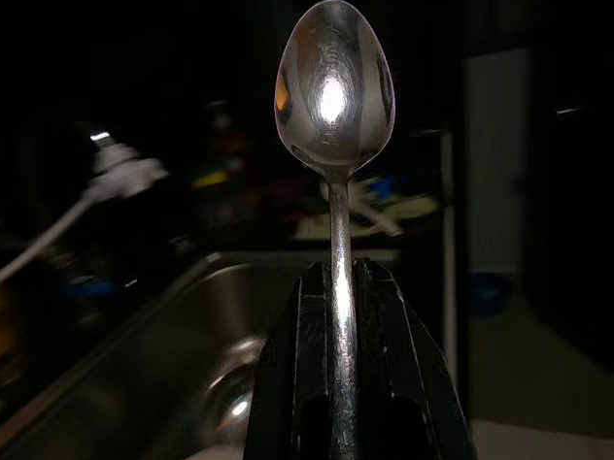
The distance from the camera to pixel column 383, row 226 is 28.3in.
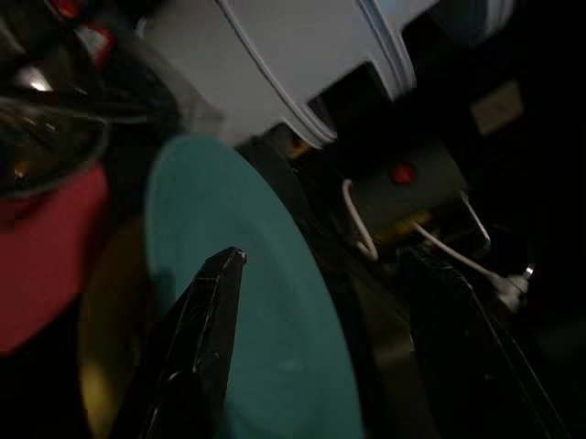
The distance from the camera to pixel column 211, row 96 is 14.1in.
